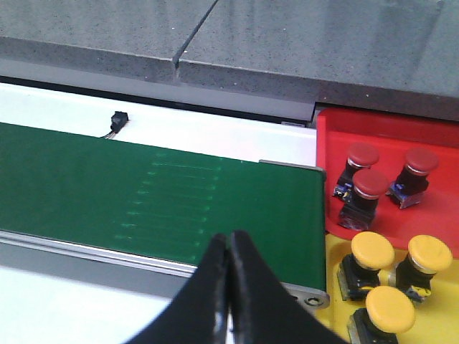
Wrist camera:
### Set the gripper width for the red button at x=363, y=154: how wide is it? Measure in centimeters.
3 centimeters

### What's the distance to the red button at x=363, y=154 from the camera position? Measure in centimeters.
42 centimeters

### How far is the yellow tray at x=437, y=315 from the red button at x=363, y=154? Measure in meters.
0.18 meters

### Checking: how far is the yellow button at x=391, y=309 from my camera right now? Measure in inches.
11 inches

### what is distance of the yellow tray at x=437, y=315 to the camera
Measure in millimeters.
357 millimeters

